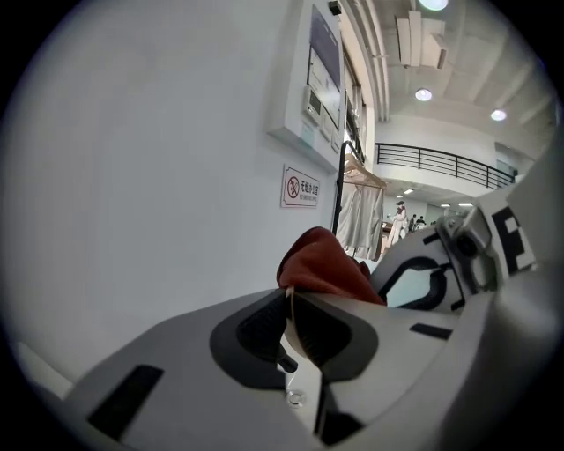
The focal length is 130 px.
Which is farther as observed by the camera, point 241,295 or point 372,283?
point 241,295

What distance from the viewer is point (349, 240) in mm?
950

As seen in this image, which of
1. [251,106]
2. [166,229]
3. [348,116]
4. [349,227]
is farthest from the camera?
[348,116]

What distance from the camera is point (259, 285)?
347 mm

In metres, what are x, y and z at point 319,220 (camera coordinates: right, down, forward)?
(0.169, -0.025, 0.606)

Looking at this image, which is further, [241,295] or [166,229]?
[241,295]

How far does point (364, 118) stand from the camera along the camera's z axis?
282.9cm

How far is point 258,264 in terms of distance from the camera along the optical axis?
33.2 centimetres

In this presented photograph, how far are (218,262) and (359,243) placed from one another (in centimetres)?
97.2

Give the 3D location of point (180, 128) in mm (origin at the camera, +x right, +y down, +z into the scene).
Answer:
(-142, -136, 131)

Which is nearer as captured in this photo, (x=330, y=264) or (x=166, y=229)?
(x=330, y=264)

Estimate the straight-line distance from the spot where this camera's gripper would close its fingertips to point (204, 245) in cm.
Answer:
17.3

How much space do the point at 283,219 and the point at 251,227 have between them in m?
0.118

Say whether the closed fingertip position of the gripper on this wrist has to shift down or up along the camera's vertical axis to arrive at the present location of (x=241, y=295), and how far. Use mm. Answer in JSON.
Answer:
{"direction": "down", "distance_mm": 118}

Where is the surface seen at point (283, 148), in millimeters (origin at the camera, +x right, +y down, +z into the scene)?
(0, -205, 322)

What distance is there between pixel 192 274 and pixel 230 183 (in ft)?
0.566

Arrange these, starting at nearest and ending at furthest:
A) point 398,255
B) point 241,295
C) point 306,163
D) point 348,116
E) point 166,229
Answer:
1. point 398,255
2. point 166,229
3. point 241,295
4. point 306,163
5. point 348,116

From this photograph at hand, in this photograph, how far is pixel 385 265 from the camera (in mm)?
108

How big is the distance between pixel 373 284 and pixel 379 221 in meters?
0.889

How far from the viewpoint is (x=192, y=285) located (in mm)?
194

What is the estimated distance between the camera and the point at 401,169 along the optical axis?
324.4 cm

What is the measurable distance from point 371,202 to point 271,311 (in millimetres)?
989

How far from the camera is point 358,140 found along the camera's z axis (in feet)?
6.965

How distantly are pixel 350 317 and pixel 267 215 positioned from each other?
285 millimetres

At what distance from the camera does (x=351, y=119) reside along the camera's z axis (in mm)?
1573

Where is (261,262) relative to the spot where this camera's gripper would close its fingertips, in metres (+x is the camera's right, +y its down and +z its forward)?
(-0.065, 0.044, 0.229)

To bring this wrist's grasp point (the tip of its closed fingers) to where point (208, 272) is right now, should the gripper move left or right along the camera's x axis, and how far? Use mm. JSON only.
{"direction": "left", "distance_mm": 145}
